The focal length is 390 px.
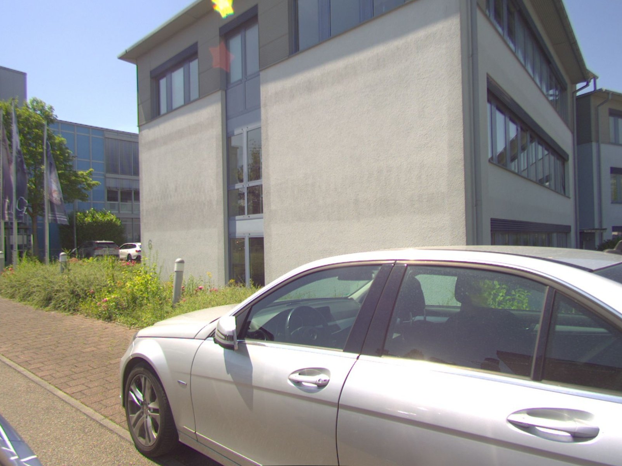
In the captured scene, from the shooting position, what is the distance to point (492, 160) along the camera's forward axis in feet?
28.1

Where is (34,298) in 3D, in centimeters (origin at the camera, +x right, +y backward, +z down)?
(-666, -925, 153)

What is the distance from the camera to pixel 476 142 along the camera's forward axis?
25.0 feet

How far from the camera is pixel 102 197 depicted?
3531cm

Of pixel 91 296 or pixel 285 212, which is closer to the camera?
pixel 91 296

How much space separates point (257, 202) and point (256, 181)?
44.6 inches

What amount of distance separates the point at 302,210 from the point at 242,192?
3.33 meters

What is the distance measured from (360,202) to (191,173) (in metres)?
7.10

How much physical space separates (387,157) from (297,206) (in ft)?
9.20

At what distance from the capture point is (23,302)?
9433 millimetres

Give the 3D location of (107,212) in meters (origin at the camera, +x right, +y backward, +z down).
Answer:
(-18.87, -35.65, -1.86)

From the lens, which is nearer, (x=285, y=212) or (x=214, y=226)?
(x=285, y=212)

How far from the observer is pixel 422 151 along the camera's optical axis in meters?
7.99

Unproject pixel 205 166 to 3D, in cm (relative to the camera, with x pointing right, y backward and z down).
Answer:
(-354, -1296, -217)

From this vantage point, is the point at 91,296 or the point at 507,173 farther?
the point at 507,173

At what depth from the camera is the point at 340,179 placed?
9.35m

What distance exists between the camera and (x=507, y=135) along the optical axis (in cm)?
1046

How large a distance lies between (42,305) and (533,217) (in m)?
13.1

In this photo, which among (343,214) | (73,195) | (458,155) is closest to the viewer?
(458,155)

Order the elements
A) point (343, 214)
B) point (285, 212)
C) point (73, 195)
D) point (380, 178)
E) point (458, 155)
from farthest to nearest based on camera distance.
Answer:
point (73, 195)
point (285, 212)
point (343, 214)
point (380, 178)
point (458, 155)

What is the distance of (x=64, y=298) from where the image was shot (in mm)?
8174

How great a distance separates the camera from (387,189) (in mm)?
8524

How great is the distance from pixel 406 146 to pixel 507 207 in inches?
130
